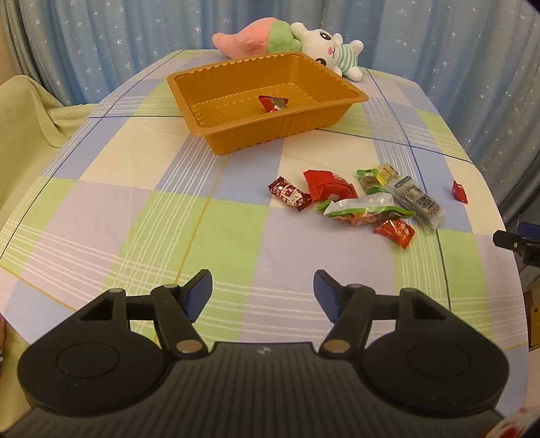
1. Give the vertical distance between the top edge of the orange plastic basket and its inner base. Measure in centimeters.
6.4 centimetres
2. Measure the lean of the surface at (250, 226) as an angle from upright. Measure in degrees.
90 deg
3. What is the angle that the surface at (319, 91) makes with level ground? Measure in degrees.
76 deg
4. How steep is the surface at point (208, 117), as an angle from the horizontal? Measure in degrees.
1 deg
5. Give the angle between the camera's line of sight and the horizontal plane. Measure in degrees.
54 deg
